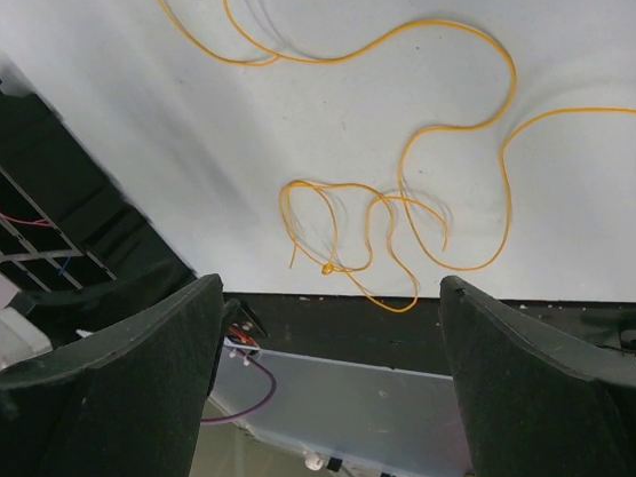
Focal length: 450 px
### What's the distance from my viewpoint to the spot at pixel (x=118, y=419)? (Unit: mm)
Approx. 82 millimeters.

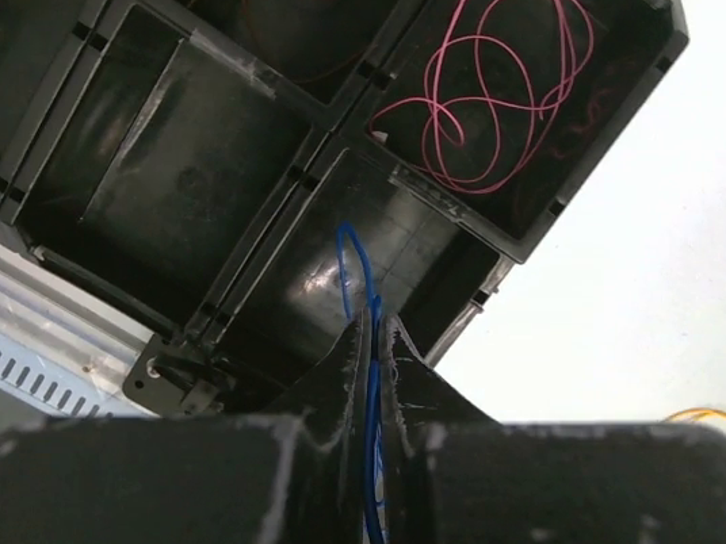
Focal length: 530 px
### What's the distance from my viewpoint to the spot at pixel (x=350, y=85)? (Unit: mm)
Approx. 254 millimeters.

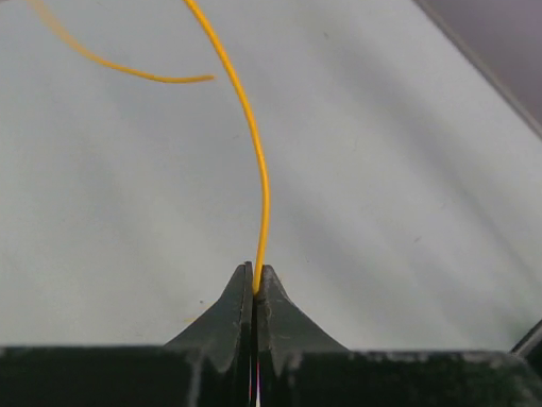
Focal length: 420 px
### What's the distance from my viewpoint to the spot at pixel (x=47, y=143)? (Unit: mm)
Approx. 462 millimeters.

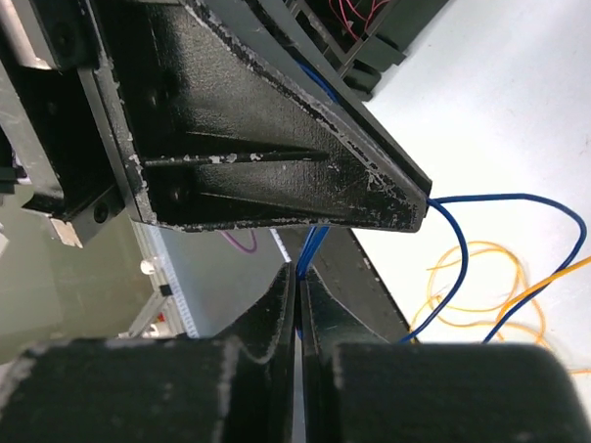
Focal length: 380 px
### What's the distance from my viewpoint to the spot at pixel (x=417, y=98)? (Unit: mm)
Approx. 434 millimeters.

